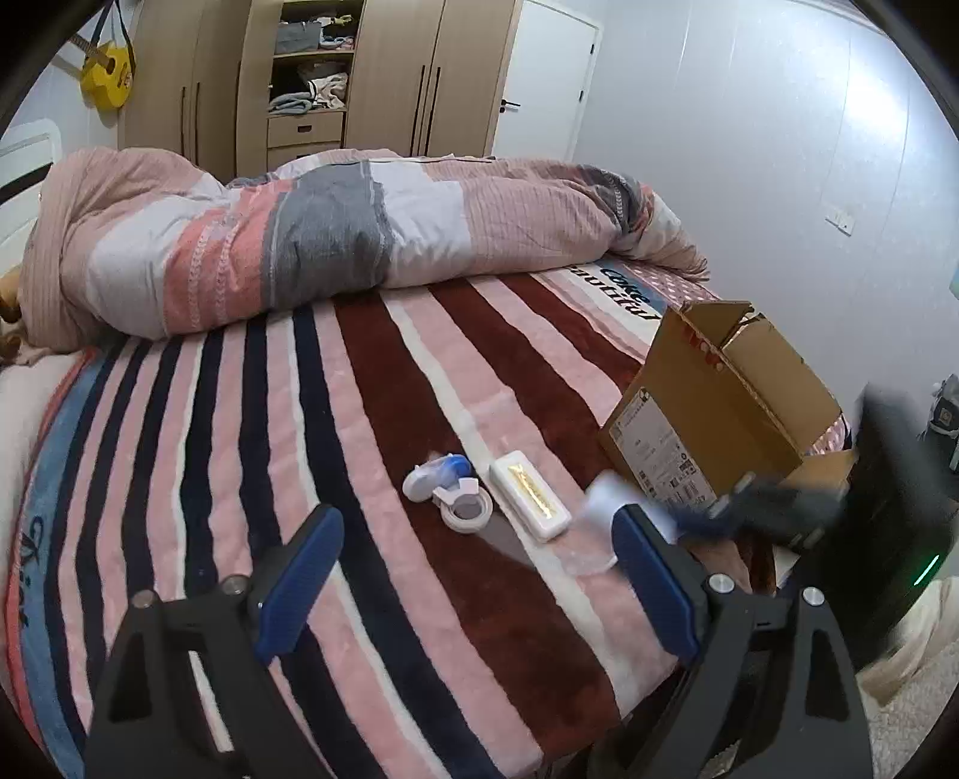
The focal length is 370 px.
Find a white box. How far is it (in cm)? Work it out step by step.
Position in the image: (528, 495)
Edge pixels: (512, 509), (546, 482)
Apparent size = √((546 − 512)² + (509 − 482)²) = 43 px
Real size ≈ 3.8 cm
Distance from the camera = focal length × real size / apparent size = 370 × 3.8 / 43 = 32.7 cm
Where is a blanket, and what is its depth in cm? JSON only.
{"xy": [239, 449], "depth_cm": 30.1}
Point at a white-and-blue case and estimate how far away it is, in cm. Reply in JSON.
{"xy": [435, 474], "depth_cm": 29.6}
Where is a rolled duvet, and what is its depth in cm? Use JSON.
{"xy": [329, 240], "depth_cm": 43.9}
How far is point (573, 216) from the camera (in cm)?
66.8
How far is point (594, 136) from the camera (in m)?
2.245
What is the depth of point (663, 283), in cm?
80.1
